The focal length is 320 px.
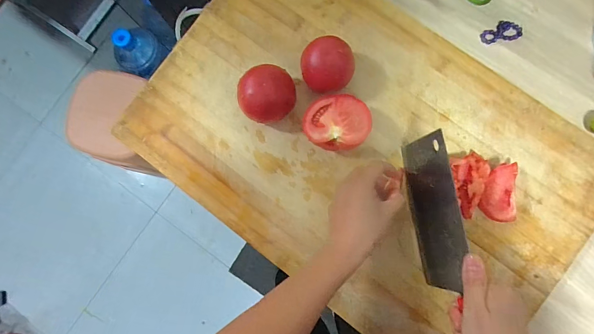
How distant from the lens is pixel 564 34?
43.2 cm

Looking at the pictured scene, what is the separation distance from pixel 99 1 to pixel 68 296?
1176 mm

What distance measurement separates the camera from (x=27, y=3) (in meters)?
1.21

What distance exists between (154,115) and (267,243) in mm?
227

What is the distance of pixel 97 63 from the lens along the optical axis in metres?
1.36

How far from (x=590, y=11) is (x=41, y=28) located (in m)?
1.74

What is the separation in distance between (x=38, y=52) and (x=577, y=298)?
191.0cm

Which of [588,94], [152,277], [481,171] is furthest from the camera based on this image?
[152,277]

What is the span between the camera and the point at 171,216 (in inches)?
47.71

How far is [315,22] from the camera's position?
0.43 meters

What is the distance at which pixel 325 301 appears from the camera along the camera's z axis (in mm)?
294

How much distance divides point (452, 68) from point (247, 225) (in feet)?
1.09

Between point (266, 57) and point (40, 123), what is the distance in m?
1.45

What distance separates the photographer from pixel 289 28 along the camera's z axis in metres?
0.43

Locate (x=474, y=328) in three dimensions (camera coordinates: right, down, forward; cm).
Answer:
(15.1, 13.8, 27.5)

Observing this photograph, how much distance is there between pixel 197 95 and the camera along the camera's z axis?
1.427 feet

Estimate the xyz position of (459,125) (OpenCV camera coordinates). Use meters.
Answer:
(0.205, -0.053, 0.408)

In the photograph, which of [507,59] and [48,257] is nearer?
[507,59]

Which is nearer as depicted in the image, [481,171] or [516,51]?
[481,171]

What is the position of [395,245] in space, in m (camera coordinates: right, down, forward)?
(0.122, 0.098, 0.401)

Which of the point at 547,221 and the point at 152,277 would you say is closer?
the point at 547,221

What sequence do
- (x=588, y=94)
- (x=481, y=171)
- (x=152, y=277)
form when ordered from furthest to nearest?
(x=152, y=277), (x=588, y=94), (x=481, y=171)

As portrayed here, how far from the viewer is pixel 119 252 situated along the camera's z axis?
3.982 ft
